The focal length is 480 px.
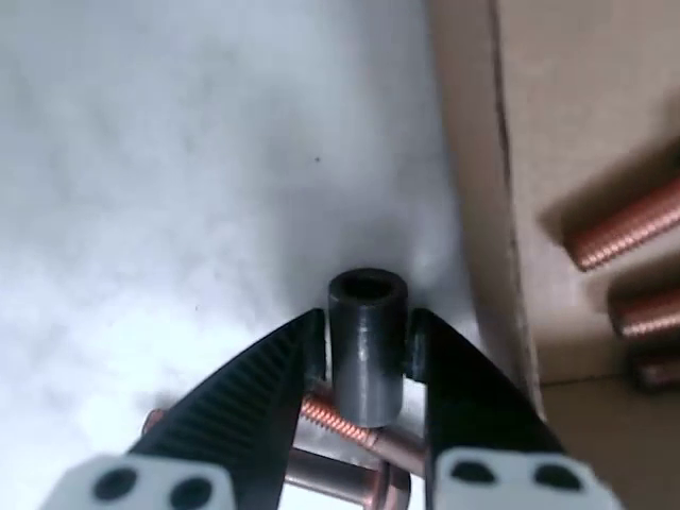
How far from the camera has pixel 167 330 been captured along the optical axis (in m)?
0.126

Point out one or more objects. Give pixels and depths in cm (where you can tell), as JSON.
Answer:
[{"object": "copper bolt", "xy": [332, 418], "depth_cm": 13.3}, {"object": "black sleeve", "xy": [368, 341], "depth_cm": 11.5}, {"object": "box wall", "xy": [468, 159]}]

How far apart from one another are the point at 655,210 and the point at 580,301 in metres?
0.028

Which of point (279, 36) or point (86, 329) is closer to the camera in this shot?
point (279, 36)

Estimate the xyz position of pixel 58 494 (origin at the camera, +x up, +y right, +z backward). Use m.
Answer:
(-0.036, -0.044, -0.072)

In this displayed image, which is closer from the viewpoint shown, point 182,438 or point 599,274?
point 182,438

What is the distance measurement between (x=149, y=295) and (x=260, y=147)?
49mm

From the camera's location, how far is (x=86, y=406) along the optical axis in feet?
0.450

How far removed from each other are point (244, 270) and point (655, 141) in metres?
0.098

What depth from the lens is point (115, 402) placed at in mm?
136

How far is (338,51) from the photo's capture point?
0.097 metres

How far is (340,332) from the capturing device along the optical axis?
0.380 ft

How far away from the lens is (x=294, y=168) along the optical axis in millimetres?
106

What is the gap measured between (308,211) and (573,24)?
0.066 metres

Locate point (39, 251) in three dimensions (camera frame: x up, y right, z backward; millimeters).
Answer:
(1, -75, -116)

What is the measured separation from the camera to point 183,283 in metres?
0.120

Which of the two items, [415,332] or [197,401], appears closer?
[197,401]

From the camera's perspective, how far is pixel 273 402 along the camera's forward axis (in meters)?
0.096
